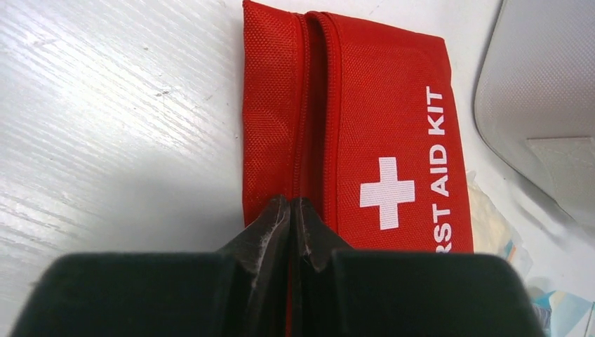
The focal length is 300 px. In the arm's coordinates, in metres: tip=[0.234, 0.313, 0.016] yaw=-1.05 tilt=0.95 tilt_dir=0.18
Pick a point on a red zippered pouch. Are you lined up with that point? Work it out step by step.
Red zippered pouch: at (352, 137)
Going straight down, the gripper lands at: (286, 203)
Error right in the image ≈ 0.022 m
Error up in the image ≈ 0.032 m
Image right, in the arm's axes = (cos(yaw), sin(yaw)) = (cos(-1.05), sin(-1.05)) = (0.498, -0.867)
Image up, in the arm's axes = (-sin(yaw), cos(yaw)) = (0.867, 0.498)
Move = error right × image right + error up × image up = 0.022 × (0.498, -0.867) + 0.032 × (0.867, 0.498) = (0.039, -0.003) m
New position = tip + move = (0.234, 0.313) + (0.039, -0.003) = (0.273, 0.310) m
Distance to move = √(0.039² + (-0.003)²) = 0.039 m
Lined up (within 0.02 m)? 0.039 ≥ 0.02, so no
